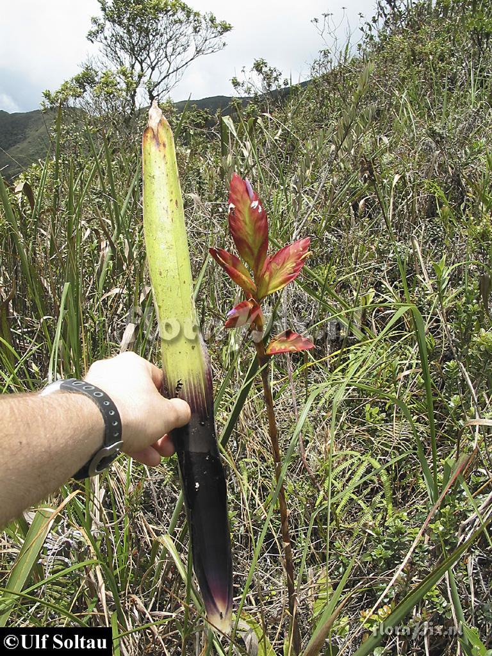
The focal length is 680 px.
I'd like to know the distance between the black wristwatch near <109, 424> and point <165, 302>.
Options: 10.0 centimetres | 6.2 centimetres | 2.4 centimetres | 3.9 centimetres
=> 10.0 centimetres
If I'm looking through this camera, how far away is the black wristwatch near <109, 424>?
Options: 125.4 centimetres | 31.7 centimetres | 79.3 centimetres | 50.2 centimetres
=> 50.2 centimetres
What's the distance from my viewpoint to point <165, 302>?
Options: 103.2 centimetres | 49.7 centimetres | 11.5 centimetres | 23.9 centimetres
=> 49.7 centimetres
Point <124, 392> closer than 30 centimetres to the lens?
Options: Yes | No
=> No
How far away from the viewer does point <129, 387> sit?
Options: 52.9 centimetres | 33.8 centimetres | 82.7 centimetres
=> 52.9 centimetres
